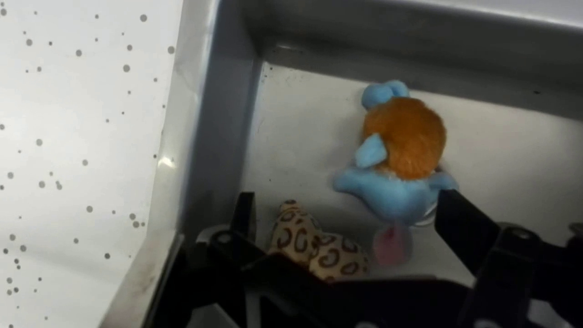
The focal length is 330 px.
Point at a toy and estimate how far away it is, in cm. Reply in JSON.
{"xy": [322, 251], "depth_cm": 17.8}
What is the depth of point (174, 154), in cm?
14.7
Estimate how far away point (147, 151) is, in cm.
14.9
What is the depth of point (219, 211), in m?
0.194
